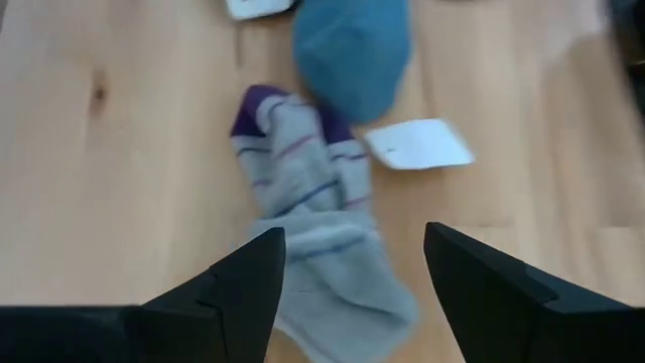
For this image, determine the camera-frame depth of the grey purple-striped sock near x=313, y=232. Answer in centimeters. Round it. 12
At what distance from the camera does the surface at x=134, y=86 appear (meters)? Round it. 0.16
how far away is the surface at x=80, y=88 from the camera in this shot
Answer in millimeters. 158
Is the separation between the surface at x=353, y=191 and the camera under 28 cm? Yes
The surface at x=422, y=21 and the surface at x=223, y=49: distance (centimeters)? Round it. 12
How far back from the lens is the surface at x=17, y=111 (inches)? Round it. 6
